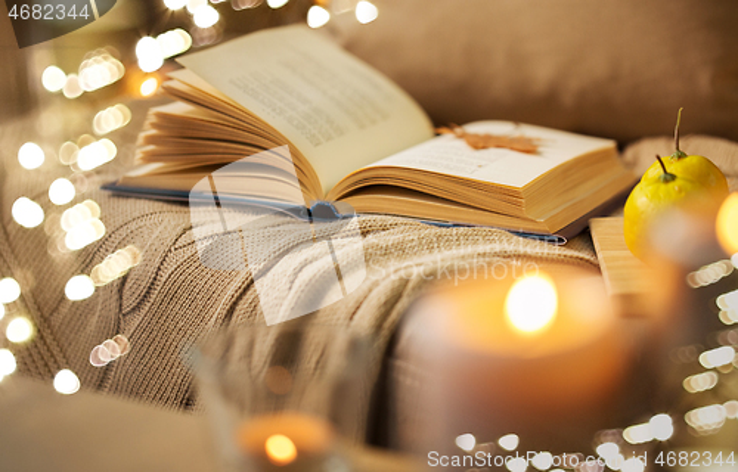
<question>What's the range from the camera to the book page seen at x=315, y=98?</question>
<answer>The depth is 455 mm.</answer>
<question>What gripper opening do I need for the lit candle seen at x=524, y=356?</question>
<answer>74 mm or so.</answer>
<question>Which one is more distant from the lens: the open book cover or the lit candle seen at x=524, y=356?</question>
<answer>The open book cover is further away.</answer>
